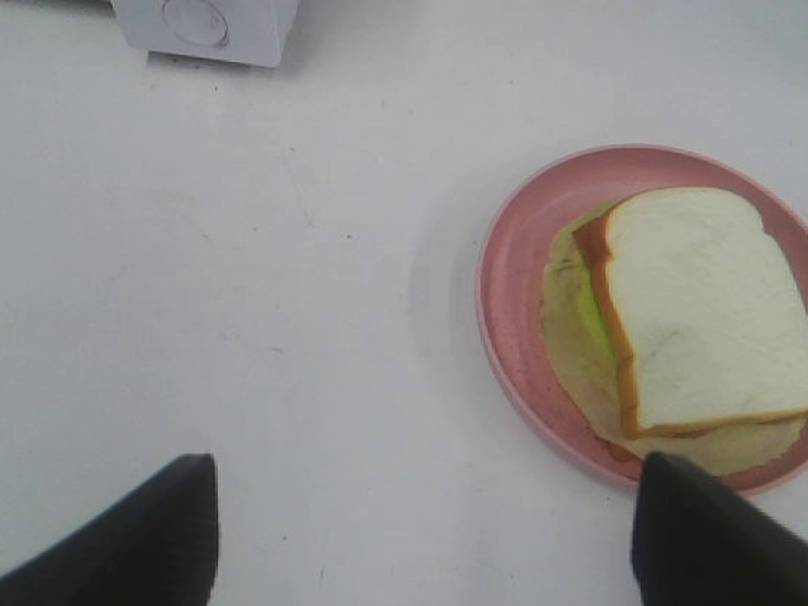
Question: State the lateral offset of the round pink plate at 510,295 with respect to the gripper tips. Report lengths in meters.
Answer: Right: 0.051 meters

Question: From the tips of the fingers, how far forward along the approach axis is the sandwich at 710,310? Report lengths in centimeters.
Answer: 23.9 centimeters

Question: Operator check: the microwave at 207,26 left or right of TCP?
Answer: Left

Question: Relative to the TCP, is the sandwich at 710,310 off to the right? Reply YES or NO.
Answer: YES

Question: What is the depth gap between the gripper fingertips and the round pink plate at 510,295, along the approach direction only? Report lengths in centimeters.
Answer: 27.9 centimeters

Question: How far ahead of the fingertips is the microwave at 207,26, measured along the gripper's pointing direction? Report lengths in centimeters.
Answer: 35.2 centimeters

